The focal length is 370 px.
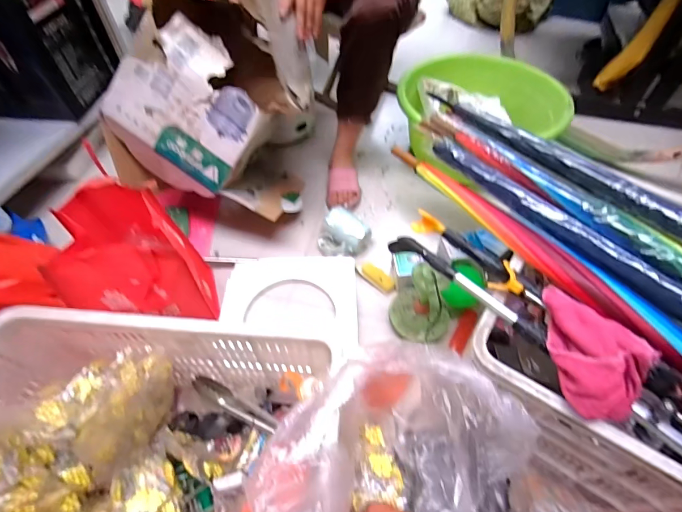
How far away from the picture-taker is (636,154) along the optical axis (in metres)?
1.053

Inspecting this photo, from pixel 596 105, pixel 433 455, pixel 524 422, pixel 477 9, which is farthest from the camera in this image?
pixel 477 9

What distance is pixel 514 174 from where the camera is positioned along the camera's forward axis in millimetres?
673

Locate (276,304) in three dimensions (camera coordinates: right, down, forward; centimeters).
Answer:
(-15.1, 11.3, 86.9)

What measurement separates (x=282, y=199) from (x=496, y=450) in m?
0.738

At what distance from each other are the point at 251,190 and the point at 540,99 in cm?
82.4

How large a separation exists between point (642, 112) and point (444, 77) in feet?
2.083

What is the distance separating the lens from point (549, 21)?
1.610 metres

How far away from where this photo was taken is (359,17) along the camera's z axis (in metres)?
0.810

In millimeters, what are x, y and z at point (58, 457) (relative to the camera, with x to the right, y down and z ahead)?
(-392, 279, 518)

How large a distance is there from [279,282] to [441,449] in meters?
0.509

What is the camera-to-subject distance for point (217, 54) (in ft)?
2.499

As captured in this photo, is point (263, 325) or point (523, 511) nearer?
point (523, 511)

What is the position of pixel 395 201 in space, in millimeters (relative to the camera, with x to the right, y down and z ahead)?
(160, -160, 1103)

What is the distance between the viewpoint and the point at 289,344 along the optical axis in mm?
563

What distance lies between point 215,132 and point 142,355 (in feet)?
1.572

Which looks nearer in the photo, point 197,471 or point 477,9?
point 197,471

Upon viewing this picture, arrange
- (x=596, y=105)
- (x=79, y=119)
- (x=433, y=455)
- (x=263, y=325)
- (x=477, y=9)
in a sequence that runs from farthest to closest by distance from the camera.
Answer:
(x=477, y=9), (x=596, y=105), (x=79, y=119), (x=263, y=325), (x=433, y=455)

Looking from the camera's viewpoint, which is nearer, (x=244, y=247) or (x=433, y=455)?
(x=433, y=455)

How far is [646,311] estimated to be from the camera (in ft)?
1.691

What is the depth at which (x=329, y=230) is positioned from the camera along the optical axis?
942 millimetres

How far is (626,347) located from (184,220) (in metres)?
1.007

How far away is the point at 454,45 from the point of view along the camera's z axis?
1.782 meters
